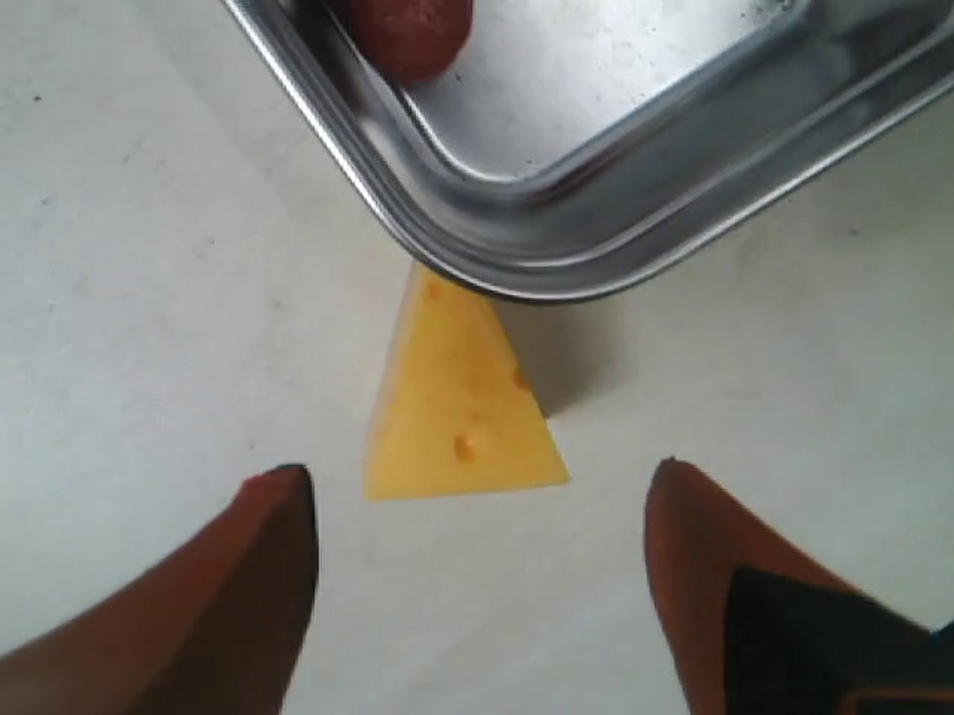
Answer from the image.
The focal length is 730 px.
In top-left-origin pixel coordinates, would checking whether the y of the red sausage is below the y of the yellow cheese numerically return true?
Yes
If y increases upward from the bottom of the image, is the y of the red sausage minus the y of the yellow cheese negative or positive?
Positive
